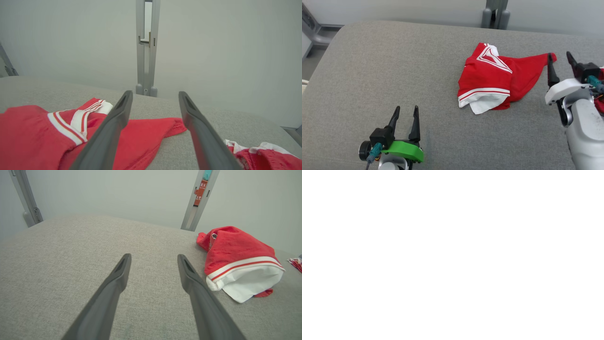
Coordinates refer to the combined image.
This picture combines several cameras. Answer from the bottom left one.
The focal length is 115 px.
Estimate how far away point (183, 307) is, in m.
0.187
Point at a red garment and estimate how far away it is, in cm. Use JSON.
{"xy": [238, 257], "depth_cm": 20.8}
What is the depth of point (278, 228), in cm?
71.7
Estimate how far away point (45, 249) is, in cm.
24.6
